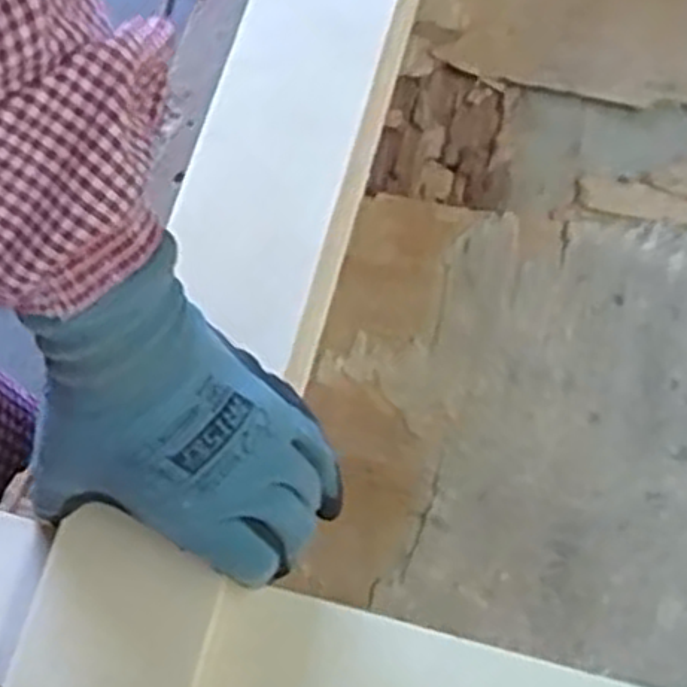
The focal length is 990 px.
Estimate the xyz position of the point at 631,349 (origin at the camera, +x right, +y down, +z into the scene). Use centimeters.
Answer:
(15.1, 0.5, 55.3)

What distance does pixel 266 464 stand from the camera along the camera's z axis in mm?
389

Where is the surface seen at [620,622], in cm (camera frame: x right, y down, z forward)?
(13.0, 13.3, 47.7)

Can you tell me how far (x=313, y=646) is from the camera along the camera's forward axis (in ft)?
1.281

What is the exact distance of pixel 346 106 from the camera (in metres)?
0.496

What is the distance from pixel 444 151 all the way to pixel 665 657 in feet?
1.001

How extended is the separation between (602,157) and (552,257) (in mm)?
70

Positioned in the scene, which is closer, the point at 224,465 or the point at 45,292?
the point at 45,292

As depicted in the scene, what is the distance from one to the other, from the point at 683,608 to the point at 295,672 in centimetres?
20.3

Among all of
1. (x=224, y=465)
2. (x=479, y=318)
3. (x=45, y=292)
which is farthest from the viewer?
(x=479, y=318)

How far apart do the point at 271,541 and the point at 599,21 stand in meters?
0.409

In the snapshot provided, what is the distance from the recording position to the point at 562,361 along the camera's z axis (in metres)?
0.547

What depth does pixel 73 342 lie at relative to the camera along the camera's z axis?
1.145ft

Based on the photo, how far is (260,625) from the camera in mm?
392

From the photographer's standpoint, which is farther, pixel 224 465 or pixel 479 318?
pixel 479 318

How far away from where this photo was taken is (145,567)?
1.263 feet

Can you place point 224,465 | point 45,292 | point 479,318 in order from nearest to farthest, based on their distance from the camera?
1. point 45,292
2. point 224,465
3. point 479,318

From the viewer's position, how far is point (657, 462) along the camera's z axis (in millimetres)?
522

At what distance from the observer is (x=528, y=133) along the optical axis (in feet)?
1.994

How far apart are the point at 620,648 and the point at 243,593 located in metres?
0.190

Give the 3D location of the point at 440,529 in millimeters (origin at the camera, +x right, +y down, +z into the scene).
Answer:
(48, 93, 495)

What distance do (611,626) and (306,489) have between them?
175 mm
